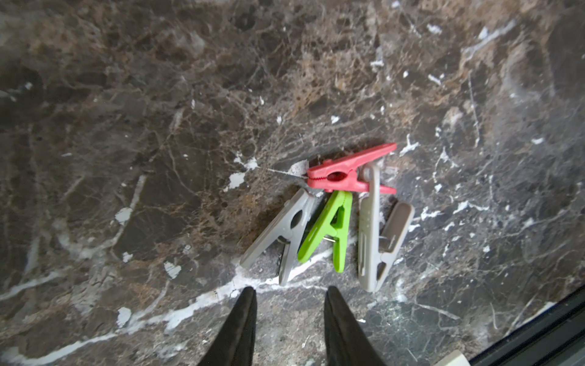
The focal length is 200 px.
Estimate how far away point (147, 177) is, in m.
0.111
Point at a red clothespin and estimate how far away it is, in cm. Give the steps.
Pixel: (348, 173)
Edge pixels: (349, 155), (359, 192)
Size in the image = √((359 − 349)² + (192 − 155)²) = 38 px
Actual size ≈ 2.1 cm
Distance from the camera = focal length × actual size / size in the image = 200 × 2.1 / 38 = 11.1 cm
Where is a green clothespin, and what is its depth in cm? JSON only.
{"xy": [332, 231], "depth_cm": 12.4}
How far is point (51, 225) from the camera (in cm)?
10.8
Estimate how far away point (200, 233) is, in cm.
12.1
